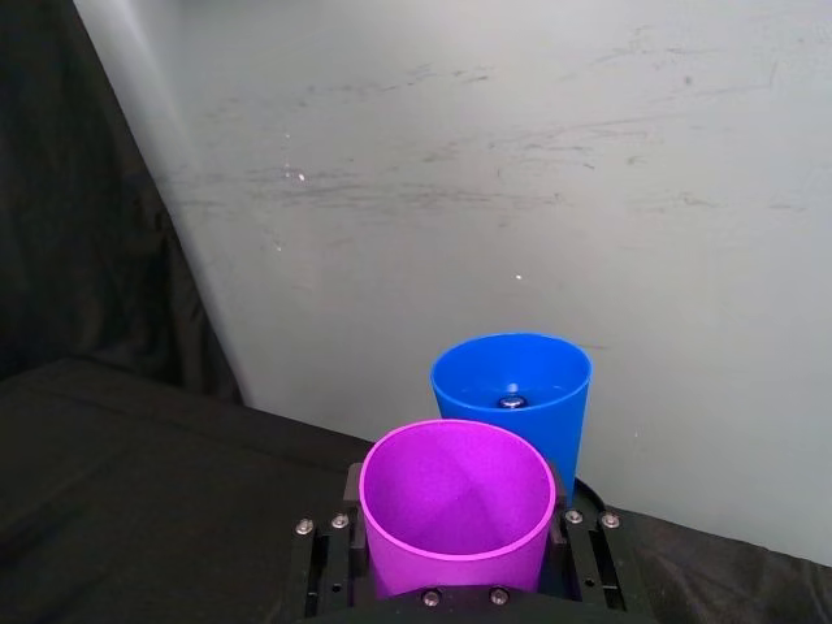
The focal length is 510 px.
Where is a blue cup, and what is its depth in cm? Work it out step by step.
Location: (515, 382)
Edges: (455, 345), (581, 428)
Size in pixels = √((581 - 455)² + (428 - 345)²) = 151 px
True size ≈ 6.3 cm
Distance from the camera = focal length · true size / size in pixels = 510 · 6.3 / 151 = 21.3 cm
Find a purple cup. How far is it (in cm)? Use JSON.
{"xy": [458, 493], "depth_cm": 15.6}
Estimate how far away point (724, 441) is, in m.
0.61
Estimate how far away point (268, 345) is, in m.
0.98
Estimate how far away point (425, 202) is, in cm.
67.0
